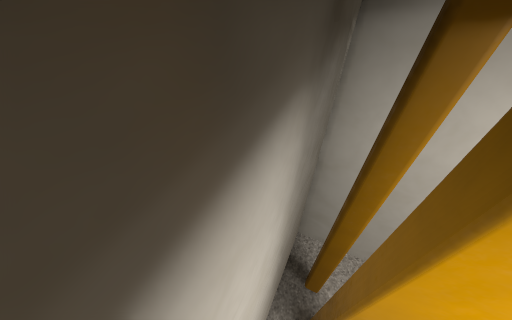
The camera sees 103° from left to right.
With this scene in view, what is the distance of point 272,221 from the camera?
636mm

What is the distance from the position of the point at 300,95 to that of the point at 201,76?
352mm

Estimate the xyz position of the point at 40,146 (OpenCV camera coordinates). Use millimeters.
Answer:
(-84, -5, 79)

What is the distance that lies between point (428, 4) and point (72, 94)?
1.538 metres

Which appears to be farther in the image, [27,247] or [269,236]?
[269,236]

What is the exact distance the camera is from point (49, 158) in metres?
0.083

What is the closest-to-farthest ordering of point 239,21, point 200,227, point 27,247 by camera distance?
point 27,247, point 239,21, point 200,227

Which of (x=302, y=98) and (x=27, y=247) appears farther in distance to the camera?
(x=302, y=98)

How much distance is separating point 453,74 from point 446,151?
1.038 m

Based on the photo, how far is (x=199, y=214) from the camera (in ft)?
0.682

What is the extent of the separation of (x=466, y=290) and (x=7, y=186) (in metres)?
0.885

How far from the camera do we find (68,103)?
83 millimetres

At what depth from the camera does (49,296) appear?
0.099 metres

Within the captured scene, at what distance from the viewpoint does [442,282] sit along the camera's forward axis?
57.5 cm

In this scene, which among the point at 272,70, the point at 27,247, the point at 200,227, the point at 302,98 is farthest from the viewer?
the point at 302,98

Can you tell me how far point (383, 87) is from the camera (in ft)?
4.414

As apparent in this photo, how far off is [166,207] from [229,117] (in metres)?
0.101

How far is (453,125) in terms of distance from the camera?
1.305 meters

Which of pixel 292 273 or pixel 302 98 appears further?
pixel 292 273

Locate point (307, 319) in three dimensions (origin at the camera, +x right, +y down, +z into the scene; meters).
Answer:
(0.564, 1.746, 2.234)

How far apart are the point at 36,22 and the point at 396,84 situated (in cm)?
163.0

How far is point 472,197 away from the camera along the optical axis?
0.464m

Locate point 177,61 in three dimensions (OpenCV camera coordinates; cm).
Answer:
(-4.8, -6.1, 12.6)
